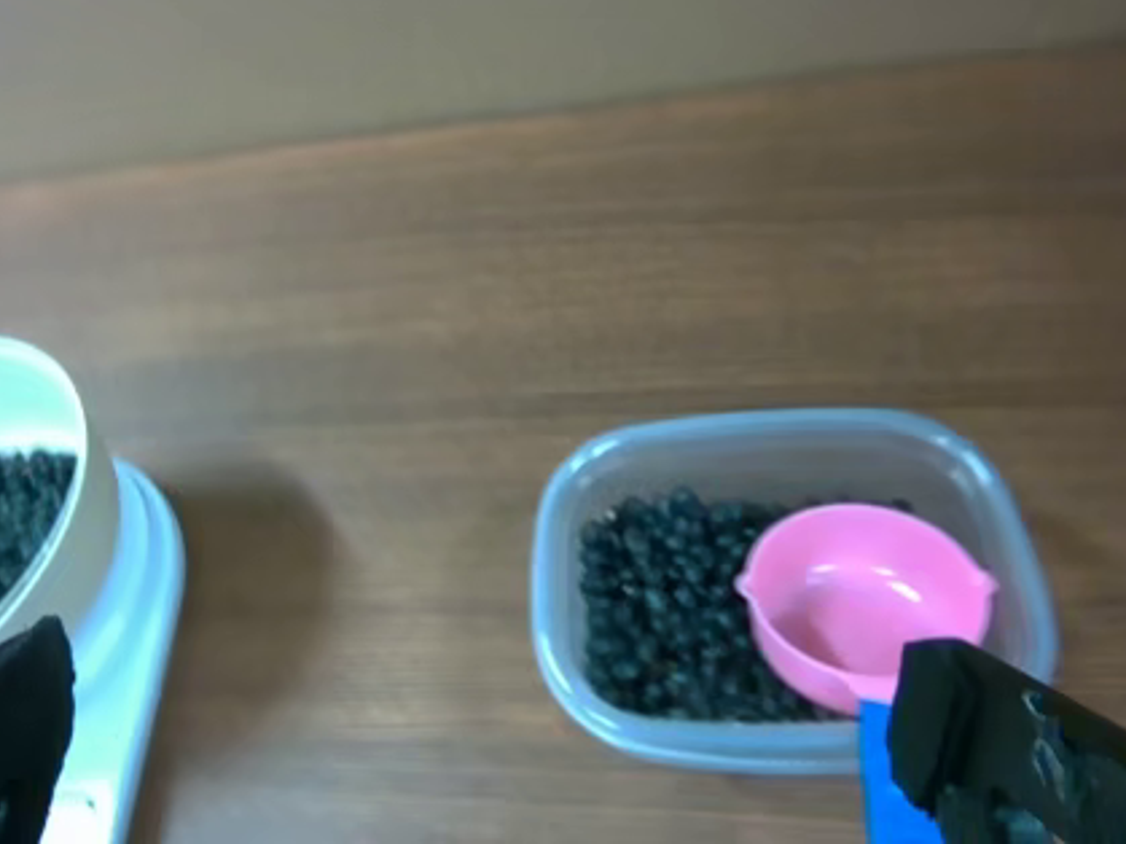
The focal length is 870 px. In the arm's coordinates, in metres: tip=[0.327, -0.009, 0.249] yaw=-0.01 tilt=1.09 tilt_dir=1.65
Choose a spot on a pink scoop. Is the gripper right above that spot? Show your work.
Pink scoop: at (861, 584)
Spot straight below the gripper: below the image
Error right in the image ≈ 0.094 m
Error up in the image ≈ 0.098 m
Image right, in the arm's axes = (cos(yaw), sin(yaw)) = (cos(-0.01), sin(-0.01)) = (1.000, -0.010)
Image up, in the arm's axes = (-sin(yaw), cos(yaw)) = (0.010, 1.000)
Move = error right × image right + error up × image up = 0.094 × (1.000, -0.010) + 0.098 × (0.010, 1.000) = (0.095, 0.097) m
Target = tip + move = (0.327, -0.009) + (0.095, 0.097) = (0.422, 0.088) m
Distance to move = √(0.095² + 0.097²) = 0.136 m
Lined up (within 0.02 m)? 0.136 ≥ 0.02, so no
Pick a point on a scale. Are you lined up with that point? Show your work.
Scale: at (119, 641)
Spot straight below the gripper: below the image
Error right in the image ≈ -0.202 m
Error up in the image ≈ 0.096 m
Image right, in the arm's axes = (cos(yaw), sin(yaw)) = (cos(-0.01), sin(-0.01)) = (1.000, -0.010)
Image up, in the arm's axes = (-sin(yaw), cos(yaw)) = (0.010, 1.000)
Move = error right × image right + error up × image up = -0.202 × (1.000, -0.010) + 0.096 × (0.010, 1.000) = (-0.201, 0.098) m
Target = tip + move = (0.327, -0.009) + (-0.201, 0.098) = (0.126, 0.089) m
Distance to move = √((-0.201)² + 0.098²) = 0.224 m
Lined up (within 0.02 m)? 0.224 ≥ 0.02, so no
